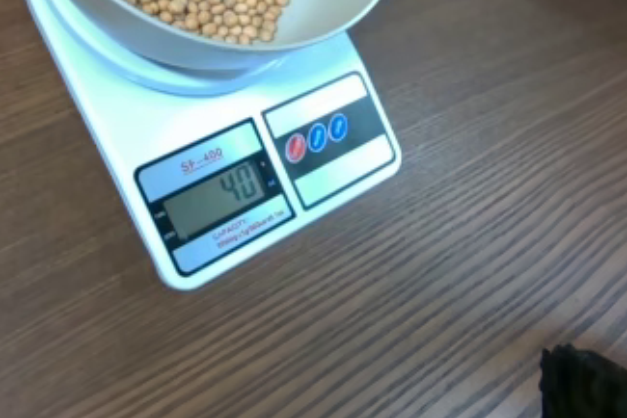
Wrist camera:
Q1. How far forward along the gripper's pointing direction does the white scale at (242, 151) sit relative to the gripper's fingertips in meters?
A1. Roughly 0.206 m

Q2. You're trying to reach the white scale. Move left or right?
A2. Left

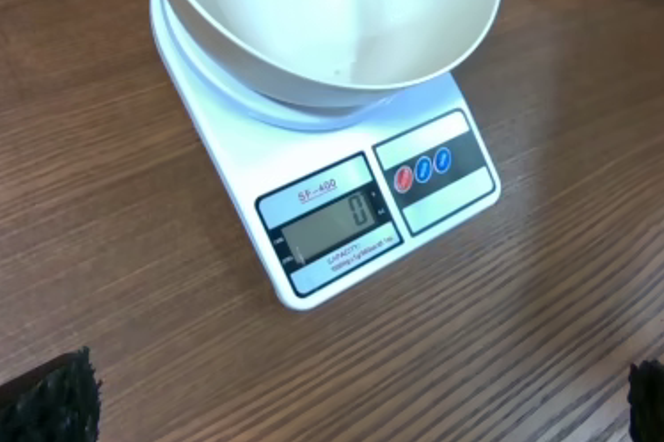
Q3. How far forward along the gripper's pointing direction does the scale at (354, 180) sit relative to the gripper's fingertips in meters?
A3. Roughly 0.207 m

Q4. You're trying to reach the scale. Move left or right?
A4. Left

